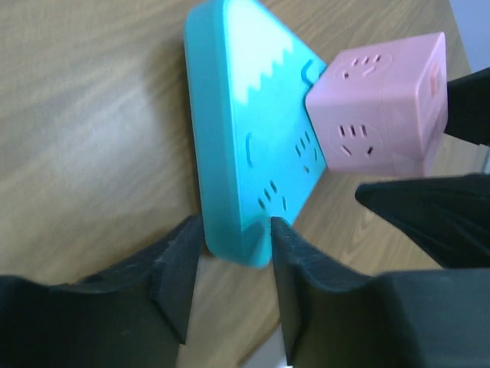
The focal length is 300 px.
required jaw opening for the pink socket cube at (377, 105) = 7.9 centimeters
